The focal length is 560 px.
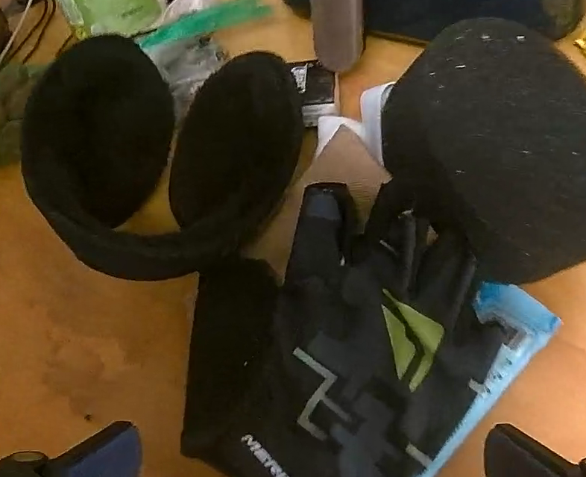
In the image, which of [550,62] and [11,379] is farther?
[11,379]

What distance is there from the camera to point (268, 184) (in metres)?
0.256

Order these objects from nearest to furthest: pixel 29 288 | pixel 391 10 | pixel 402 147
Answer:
1. pixel 402 147
2. pixel 29 288
3. pixel 391 10

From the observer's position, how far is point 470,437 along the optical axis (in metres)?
0.219

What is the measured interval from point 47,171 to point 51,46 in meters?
0.346

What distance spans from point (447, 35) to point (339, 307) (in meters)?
0.128

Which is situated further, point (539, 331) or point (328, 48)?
point (328, 48)

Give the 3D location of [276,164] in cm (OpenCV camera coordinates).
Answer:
(-0.8, -3.4, 25.9)

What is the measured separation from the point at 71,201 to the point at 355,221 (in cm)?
12.9

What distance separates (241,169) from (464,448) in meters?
0.167

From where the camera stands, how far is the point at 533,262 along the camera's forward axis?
0.699 feet

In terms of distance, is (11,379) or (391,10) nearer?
(11,379)

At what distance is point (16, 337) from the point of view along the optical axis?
30.1cm

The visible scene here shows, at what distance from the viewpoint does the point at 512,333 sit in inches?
9.13

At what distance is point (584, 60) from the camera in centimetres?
34.8

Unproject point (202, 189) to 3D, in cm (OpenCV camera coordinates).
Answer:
(-4.8, -2.6, 29.3)

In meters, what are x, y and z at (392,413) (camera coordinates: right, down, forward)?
(0.038, 0.067, 0.206)

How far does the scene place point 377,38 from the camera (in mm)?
395

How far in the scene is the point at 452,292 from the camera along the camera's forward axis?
0.210m

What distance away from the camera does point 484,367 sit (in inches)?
8.08

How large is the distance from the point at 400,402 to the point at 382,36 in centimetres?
28.6

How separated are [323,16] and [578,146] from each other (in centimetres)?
17.1

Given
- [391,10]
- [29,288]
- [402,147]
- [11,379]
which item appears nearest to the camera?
[402,147]
